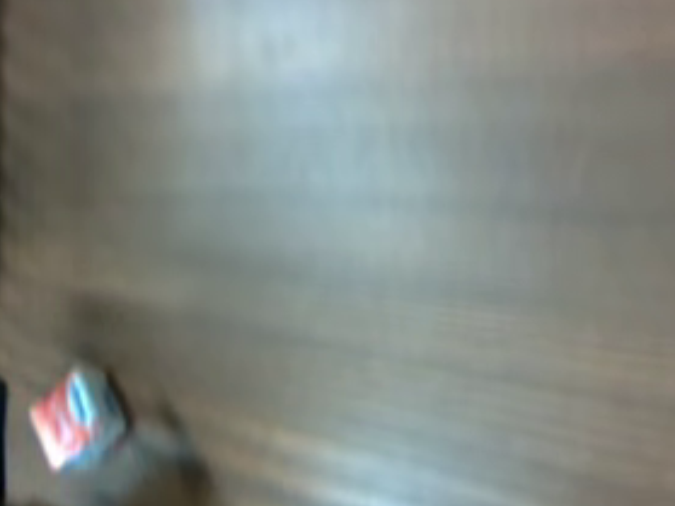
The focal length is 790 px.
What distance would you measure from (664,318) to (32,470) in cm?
50.8

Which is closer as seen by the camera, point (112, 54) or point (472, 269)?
point (472, 269)

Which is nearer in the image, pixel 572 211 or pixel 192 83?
pixel 572 211

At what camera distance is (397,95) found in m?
0.457

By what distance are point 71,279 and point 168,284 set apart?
107 mm

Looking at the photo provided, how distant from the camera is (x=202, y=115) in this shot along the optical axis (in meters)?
0.538

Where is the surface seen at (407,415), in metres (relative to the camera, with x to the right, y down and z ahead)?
(0.039, 0.093, 0.448)

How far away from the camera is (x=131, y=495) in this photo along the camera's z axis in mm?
571

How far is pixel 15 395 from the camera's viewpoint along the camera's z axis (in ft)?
2.127

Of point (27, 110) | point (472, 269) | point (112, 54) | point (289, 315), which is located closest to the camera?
point (472, 269)

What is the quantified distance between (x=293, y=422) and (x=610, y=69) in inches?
10.62

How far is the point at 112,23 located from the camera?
589mm

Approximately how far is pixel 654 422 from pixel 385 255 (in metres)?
0.166

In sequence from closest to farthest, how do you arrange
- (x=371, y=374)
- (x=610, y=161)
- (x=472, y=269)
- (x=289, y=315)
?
(x=610, y=161) → (x=472, y=269) → (x=371, y=374) → (x=289, y=315)

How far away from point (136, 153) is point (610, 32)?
331mm

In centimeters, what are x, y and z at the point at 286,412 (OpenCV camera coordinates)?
(-3.3, 10.2, 49.5)

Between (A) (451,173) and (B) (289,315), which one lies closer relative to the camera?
(A) (451,173)

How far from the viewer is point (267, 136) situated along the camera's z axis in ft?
1.662

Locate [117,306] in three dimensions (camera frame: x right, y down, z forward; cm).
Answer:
(-16.7, 4.0, 58.1)

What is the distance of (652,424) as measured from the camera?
1.246ft

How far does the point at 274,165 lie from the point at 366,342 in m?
0.129

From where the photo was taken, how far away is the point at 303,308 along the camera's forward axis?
49.0 centimetres

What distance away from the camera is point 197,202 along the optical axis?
53.8 cm
